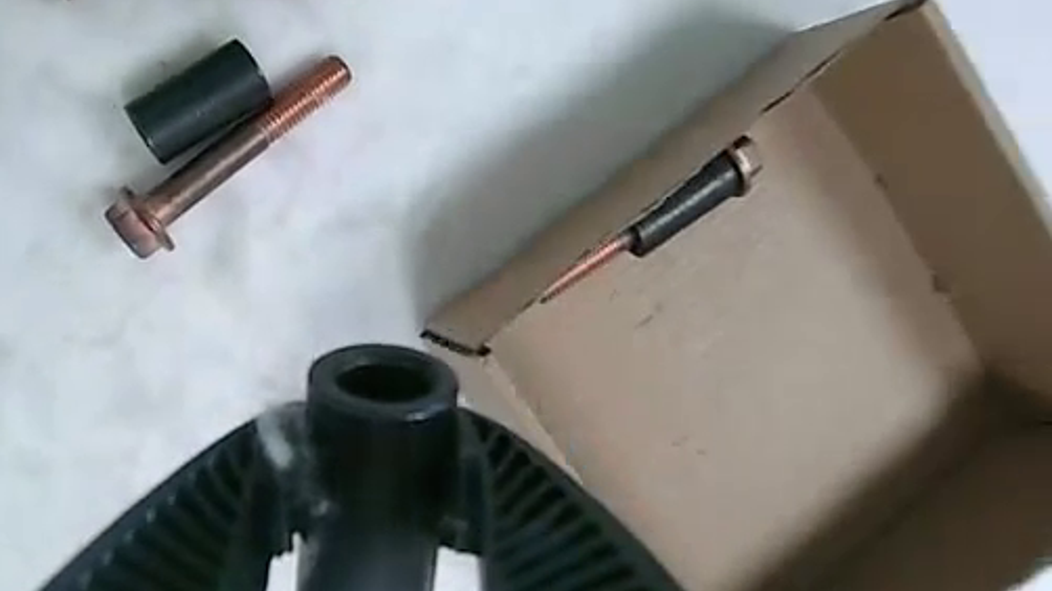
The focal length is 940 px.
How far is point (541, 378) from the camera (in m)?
0.268
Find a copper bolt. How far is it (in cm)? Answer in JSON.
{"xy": [141, 219], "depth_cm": 23.0}
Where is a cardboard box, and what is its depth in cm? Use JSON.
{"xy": [803, 397], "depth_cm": 28.8}
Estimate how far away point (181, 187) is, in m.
0.234
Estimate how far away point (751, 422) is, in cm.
28.5
